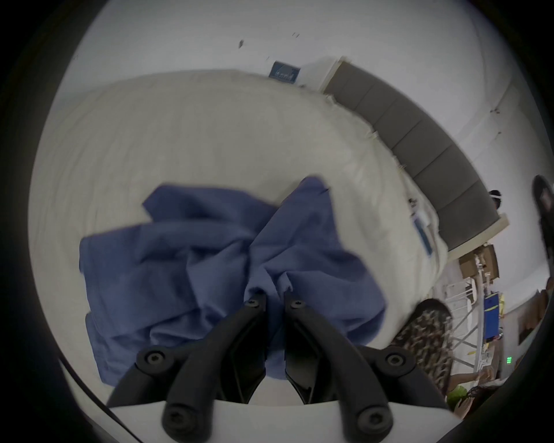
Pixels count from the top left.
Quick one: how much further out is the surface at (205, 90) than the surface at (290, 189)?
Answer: 8.7 cm
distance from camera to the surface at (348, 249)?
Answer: 25.0 cm
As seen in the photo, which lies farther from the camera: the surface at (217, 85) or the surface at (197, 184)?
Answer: The surface at (217, 85)
